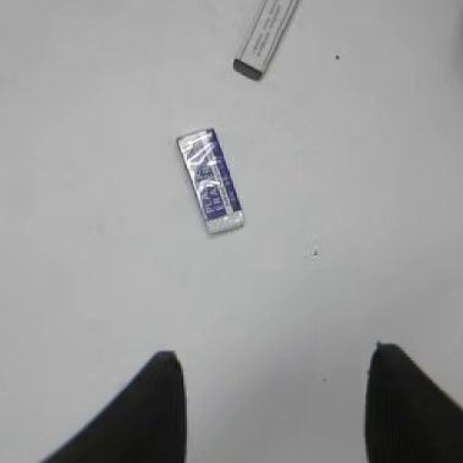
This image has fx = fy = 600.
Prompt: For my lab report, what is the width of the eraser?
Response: 1.9 centimeters

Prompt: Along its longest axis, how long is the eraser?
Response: 5.0 centimeters

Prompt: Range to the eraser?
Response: 29.1 centimeters

